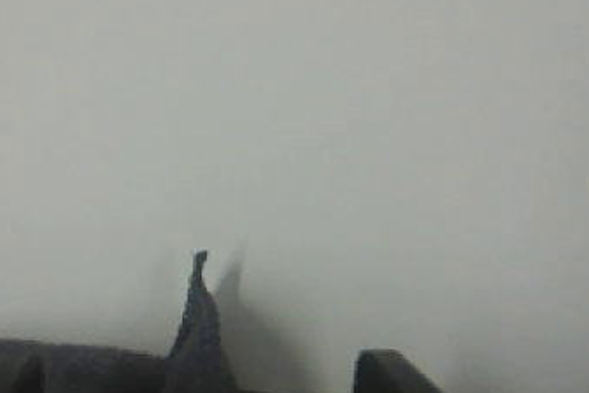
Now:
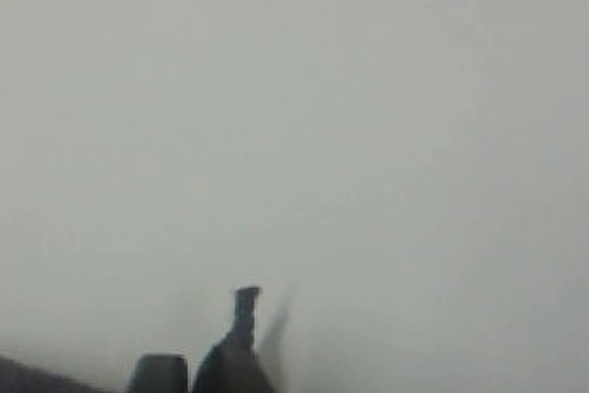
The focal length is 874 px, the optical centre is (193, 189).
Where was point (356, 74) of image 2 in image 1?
[296, 58]
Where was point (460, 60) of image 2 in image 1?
[387, 34]
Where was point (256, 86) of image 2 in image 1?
[209, 80]
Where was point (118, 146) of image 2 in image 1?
[91, 149]
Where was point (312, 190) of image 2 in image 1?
[261, 172]
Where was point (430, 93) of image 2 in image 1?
[361, 70]
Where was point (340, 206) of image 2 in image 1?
[286, 184]
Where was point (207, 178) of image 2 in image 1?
[170, 170]
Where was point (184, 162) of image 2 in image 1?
[150, 158]
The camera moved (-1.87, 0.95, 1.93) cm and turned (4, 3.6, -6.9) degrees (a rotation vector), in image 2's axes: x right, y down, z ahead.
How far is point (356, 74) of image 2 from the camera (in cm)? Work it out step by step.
Same point in image 1: (296, 58)
Lens distortion: small
Without the rotation = (296, 58) rotated by (-4, -3.6, 6.9) degrees = (251, 130)
Disparity in x = 251 - 356 = -105 px
Pixels from centre = 251 - 193 = 58 px
Depth = (focal length · move right - pixels from centre · move ahead) / disparity = (874 · (-1.87) - 58 · 1.93) / (-105) = (-1634.38 - 111.94) / (-105) = -1746.32 / (-105) = 16.6 cm
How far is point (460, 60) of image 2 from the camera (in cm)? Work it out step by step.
Same point in image 1: (387, 34)
Lens distortion: small
Without the rotation = (387, 34) rotated by (-4, -3.6, 6.9) degrees = (342, 118)
Disparity in x = 342 - 460 = -118 px
Pixels from centre = 342 - 193 = 149 px
Depth = (focal length · move right - pixels from centre · move ahead) / disparity = (874 · (-1.87) - 149 · 1.93) / (-118) = (-1634.38 - 287.57) / (-118) = -1921.95 / (-118) = 16.3 cm
